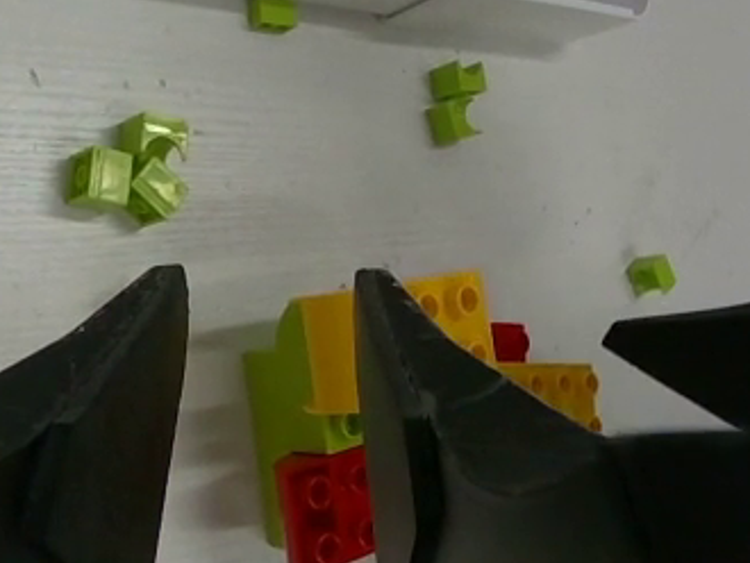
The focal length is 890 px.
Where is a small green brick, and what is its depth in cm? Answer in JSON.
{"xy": [101, 171], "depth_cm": 25.6}
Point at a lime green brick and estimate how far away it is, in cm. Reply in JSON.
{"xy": [278, 380], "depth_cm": 28.1}
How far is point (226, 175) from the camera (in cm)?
30.2
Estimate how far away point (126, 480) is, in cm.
10.3
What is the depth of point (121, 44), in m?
0.286
